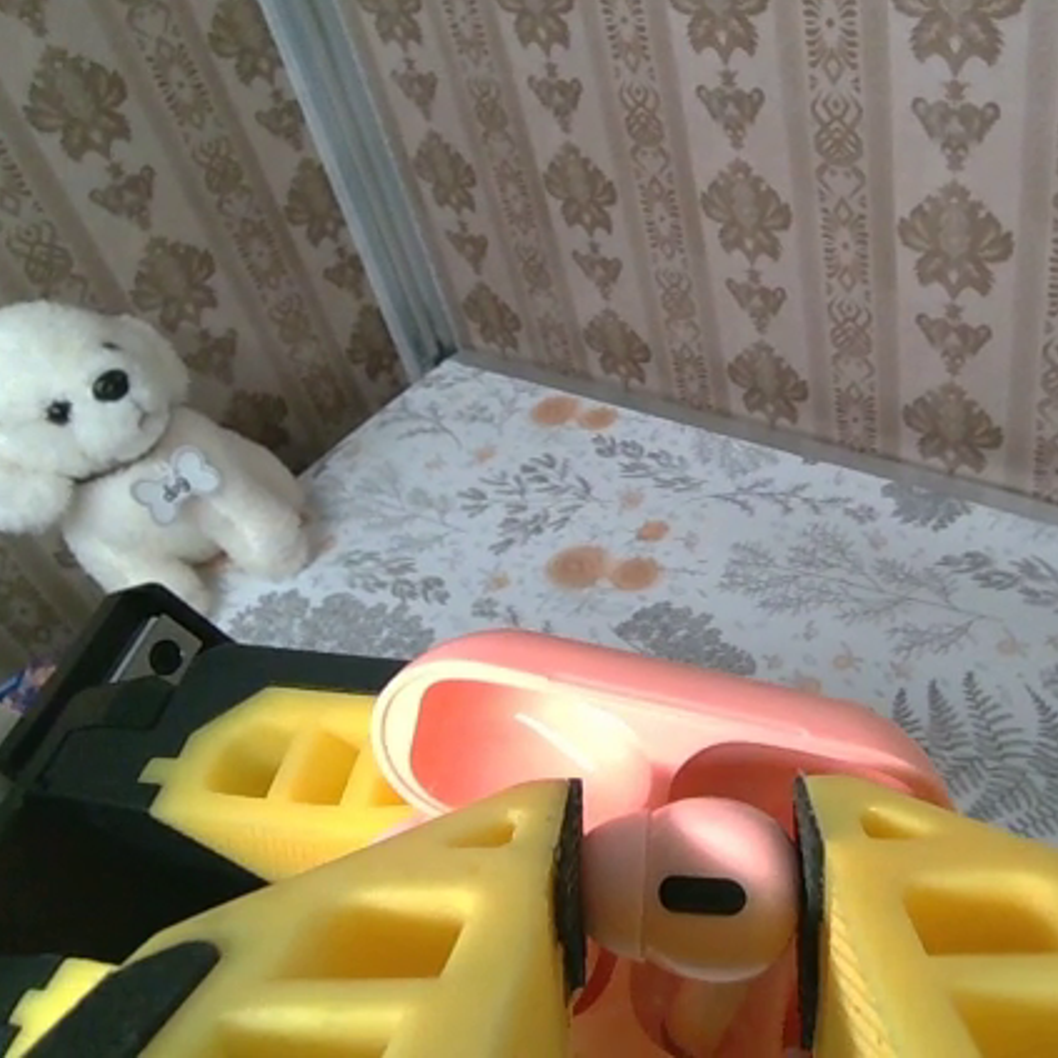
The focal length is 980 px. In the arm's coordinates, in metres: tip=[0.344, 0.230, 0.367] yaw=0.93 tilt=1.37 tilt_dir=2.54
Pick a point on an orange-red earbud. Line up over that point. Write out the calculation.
Orange-red earbud: at (694, 884)
Spot straight below the gripper: (687, 829)
Gap right in the image ≈ 0.001 m
Gap up in the image ≈ -0.008 m
Image right, in the arm's axes = (cos(yaw), sin(yaw)) = (cos(0.93), sin(0.93)) = (0.598, 0.802)
Image up, in the arm's axes = (-sin(yaw), cos(yaw)) = (-0.802, 0.598)
Move = gap right × image right + gap up × image up = 0.001 × (0.598, 0.802) + (-0.008) × (-0.802, 0.598) = (0.007, -0.004) m
Target = tip + move = (0.344, 0.230) + (0.007, -0.004) = (0.351, 0.226) m
Length of the move = √(0.007² + (-0.004)²) = 0.008 m
Lined up to begin with (within 0.02 m)? 0.008 < 0.02, so yes
